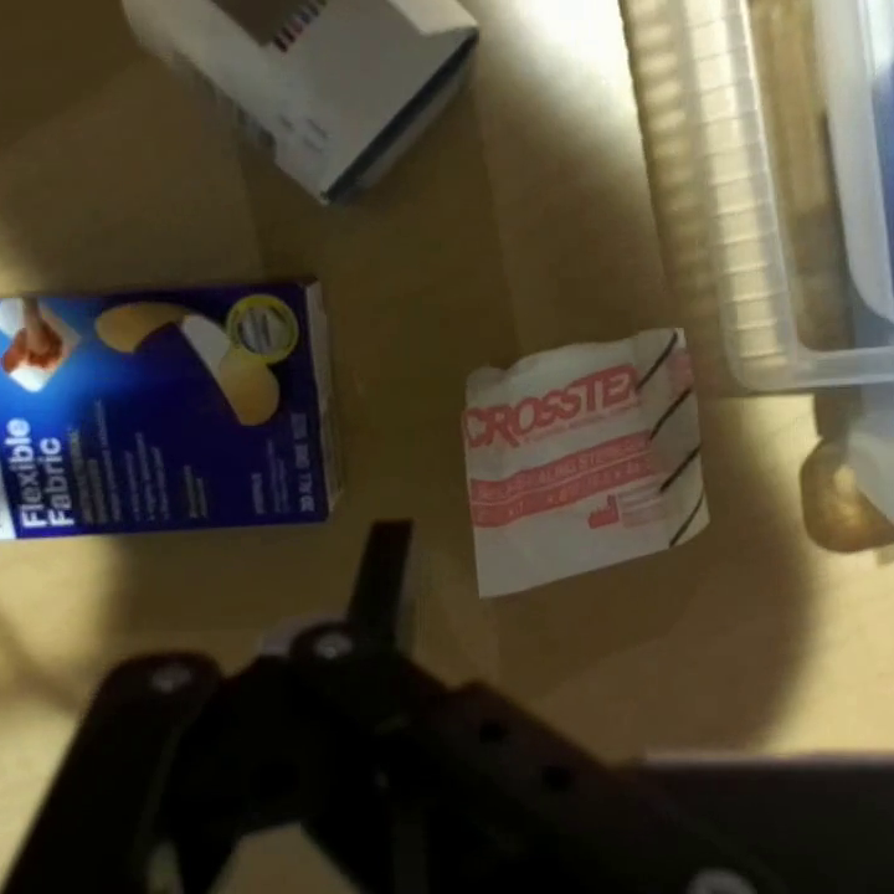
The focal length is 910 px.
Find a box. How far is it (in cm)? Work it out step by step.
Location: (107, 414)
Endpoints: (79, 297), (92, 533)
Apparent span = √((92 - 79)² + (533 - 297)²) = 236 px
Actual span ≈ 6.8 cm
Distance = focal length × actual span / apparent span = 910 × 6.8 / 236 = 26.2 cm
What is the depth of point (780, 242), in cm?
24.7
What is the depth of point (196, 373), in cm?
25.5
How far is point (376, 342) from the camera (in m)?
0.29
